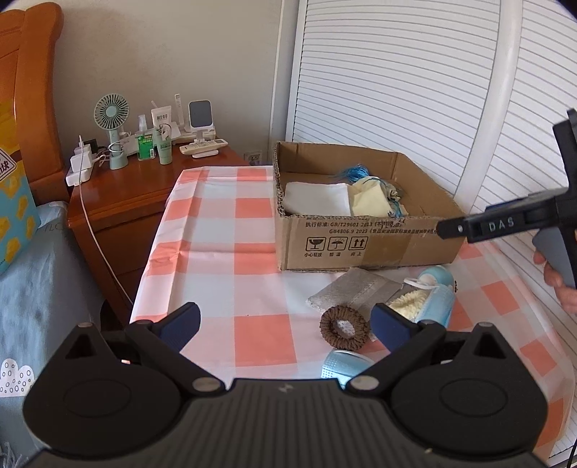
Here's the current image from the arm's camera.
The distance from the camera to pixel (412, 302) is 225 mm.
Pixel (286, 291) sits 293 mm from the camera.
Pixel (83, 300) and the counter at (216, 223) differ in depth, and the closer of them is the counter at (216, 223).
The camera's distance to pixel (162, 163) is greater than its distance to pixel (272, 348) by 406 mm.
The camera is separated from the small fan at (112, 115) by 551 mm.
